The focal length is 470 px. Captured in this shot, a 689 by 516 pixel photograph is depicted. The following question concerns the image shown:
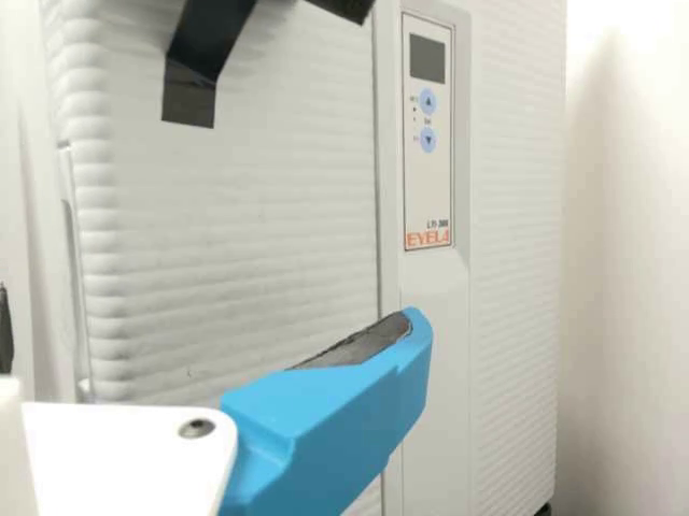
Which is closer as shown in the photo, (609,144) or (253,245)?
(253,245)

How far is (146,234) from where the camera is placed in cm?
13.5

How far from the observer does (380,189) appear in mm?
185

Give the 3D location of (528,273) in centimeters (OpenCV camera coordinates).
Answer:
(9.6, 0.9, 25.2)

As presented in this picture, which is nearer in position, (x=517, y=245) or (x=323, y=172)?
(x=323, y=172)

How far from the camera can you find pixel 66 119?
0.131 meters

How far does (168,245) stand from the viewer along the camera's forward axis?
0.454 feet

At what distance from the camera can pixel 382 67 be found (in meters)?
0.182

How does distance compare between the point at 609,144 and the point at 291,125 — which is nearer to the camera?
the point at 291,125

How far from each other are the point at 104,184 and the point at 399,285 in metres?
0.114

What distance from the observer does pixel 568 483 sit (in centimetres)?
33.5

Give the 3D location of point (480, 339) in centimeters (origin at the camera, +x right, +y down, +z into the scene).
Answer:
(6.4, 4.0, 22.9)

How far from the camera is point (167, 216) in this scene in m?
0.138

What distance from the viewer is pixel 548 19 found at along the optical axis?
24.3 centimetres

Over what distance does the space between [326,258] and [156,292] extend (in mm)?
60

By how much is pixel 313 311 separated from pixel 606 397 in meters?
0.242

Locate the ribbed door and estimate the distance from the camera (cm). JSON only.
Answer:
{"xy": [270, 226], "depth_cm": 15.7}

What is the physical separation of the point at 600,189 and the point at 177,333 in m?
0.282

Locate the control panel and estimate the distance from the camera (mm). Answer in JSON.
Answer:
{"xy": [430, 141], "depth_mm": 200}
